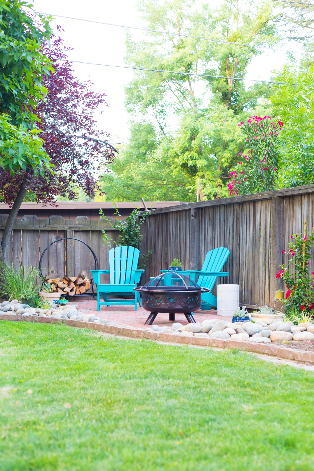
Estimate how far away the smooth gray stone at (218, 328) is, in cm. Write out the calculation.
Edge pixels: (211, 335), (225, 324)
True size ≈ 15.7 cm
Size in the image = √((225 − 211)² + (335 − 324)²) = 18 px
Focal length ≈ 410 px
Depth = focal length × true size / size in the image = 410 × 15.7 / 18 = 357.6 cm
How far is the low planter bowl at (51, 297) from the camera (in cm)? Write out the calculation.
Edge pixels: (39, 295), (60, 296)
True size ≈ 30.6 cm
Size in the image = √((60 − 39)² + (296 − 295)²) = 21 px
Depth = focal length × true size / size in the image = 410 × 30.6 / 21 = 597.4 cm
